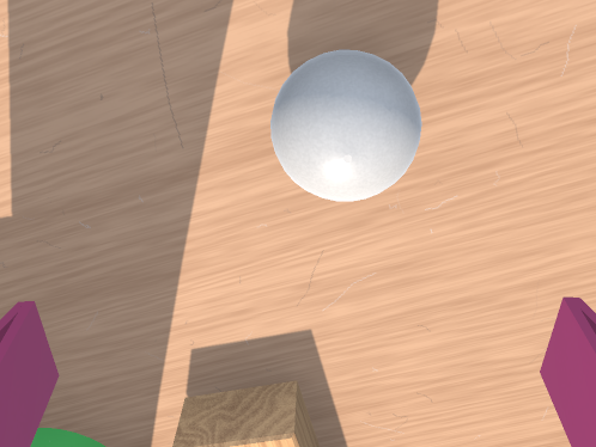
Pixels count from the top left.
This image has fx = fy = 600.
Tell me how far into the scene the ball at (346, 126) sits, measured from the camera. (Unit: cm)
14.2 cm
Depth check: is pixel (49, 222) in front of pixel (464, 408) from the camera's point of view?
yes
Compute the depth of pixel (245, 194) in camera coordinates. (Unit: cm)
19.6 cm
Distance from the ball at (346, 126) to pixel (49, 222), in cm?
11.6 cm
